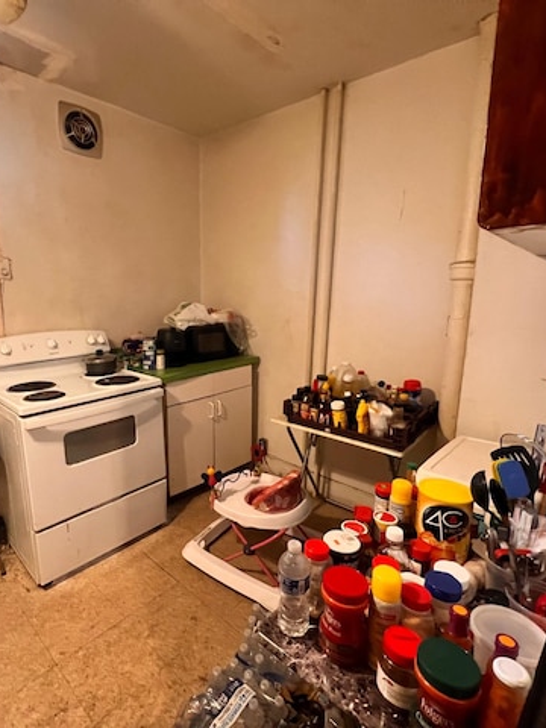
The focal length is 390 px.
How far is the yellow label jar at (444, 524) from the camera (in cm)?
91.3
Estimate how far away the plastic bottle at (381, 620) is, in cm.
68.8
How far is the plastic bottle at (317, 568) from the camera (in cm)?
85.2
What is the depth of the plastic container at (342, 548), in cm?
86.4
